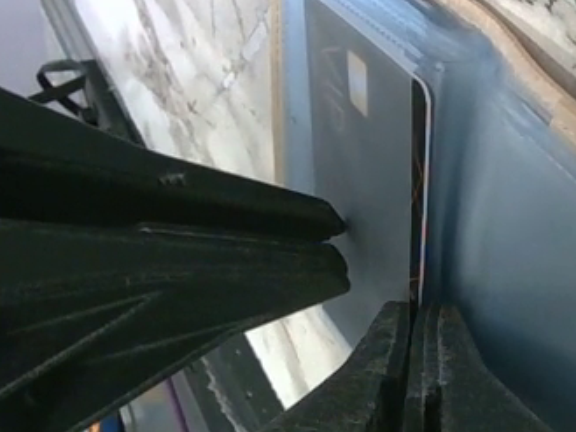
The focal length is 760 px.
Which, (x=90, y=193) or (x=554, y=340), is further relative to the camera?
(x=90, y=193)

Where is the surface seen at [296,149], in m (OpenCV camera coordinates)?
(0.003, -0.017, 0.200)

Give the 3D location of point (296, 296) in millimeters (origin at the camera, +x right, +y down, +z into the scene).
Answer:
(2, 17, 164)

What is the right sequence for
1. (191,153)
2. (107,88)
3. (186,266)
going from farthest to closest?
1. (107,88)
2. (191,153)
3. (186,266)

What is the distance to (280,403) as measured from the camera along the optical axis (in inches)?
11.95

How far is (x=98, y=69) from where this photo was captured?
51.3 cm

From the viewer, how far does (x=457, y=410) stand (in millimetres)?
87

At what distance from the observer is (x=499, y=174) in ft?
0.406

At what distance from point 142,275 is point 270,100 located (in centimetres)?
10.0

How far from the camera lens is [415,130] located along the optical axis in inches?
5.57

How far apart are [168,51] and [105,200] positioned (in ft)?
0.632

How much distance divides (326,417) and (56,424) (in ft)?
0.349

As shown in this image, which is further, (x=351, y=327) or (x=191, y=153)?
(x=191, y=153)

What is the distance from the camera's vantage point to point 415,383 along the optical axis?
101 millimetres

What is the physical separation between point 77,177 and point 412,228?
2.50 inches

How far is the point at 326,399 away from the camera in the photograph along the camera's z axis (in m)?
0.095

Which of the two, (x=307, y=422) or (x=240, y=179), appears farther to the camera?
(x=240, y=179)

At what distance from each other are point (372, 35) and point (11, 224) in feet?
0.243

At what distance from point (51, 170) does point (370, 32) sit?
65mm

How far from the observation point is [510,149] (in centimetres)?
12.0

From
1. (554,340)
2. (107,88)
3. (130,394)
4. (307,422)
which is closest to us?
(307,422)

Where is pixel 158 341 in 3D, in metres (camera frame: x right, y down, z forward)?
(-0.027, 0.027, 0.174)

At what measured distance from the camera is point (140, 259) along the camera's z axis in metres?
0.147
